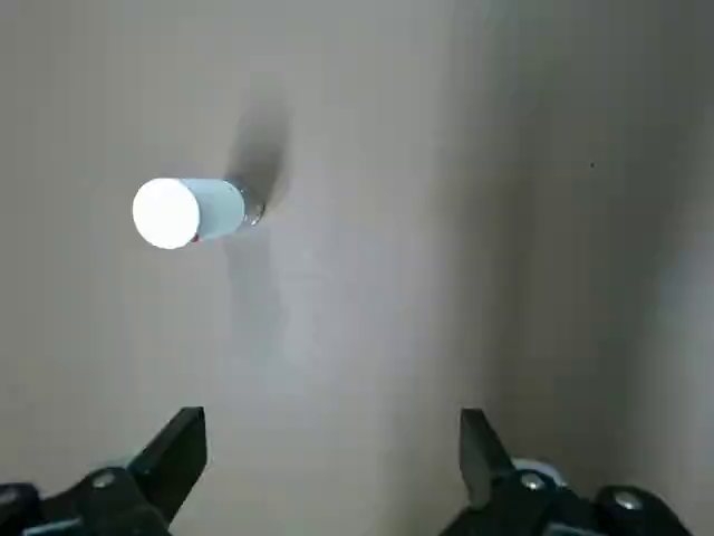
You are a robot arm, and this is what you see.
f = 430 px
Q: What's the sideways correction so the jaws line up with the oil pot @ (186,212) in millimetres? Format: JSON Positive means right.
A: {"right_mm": -140}
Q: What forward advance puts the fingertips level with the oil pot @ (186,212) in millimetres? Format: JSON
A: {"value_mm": 215}
